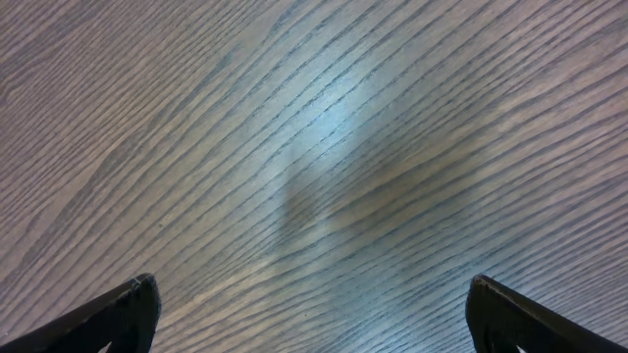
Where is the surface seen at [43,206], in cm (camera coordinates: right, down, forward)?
(-20.3, 2.4, 23.9)

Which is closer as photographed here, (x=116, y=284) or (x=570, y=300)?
(x=570, y=300)

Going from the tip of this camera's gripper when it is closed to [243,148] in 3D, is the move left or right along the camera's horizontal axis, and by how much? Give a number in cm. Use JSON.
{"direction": "left", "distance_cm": 4.4}

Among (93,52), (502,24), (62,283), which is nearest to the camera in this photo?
(502,24)

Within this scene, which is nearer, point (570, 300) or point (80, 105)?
point (570, 300)

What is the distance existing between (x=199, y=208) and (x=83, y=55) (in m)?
0.134

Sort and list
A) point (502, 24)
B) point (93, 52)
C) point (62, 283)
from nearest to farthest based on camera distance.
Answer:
point (502, 24)
point (93, 52)
point (62, 283)

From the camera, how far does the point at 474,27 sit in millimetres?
177

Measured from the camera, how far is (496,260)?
190mm

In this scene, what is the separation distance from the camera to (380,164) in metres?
0.195

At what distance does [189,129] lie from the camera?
21.2 centimetres

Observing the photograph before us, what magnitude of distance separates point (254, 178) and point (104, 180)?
0.113 m

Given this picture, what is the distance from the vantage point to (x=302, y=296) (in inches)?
8.38

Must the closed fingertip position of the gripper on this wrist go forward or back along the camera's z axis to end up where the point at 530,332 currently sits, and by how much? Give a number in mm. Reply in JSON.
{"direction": "back", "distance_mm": 26}

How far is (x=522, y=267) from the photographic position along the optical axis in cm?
18.8

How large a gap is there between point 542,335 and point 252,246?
0.570ft

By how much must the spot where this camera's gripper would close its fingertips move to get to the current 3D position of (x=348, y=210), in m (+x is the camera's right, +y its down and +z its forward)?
(0.024, -0.013, 0.106)

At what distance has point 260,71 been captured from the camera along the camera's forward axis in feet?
0.656

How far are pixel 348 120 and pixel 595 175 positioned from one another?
0.141 metres

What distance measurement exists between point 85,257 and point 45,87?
127mm

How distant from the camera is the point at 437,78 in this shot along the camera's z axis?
184 mm

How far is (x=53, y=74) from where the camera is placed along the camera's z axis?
0.224 meters

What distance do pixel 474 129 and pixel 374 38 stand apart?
0.259ft

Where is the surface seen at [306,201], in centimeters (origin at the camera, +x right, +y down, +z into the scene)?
(-0.3, 1.7, 20.5)

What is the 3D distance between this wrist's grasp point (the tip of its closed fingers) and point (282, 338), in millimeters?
148

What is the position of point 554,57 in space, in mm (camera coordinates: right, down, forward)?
(133, -65, 172)

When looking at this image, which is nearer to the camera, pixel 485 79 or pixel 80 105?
pixel 485 79
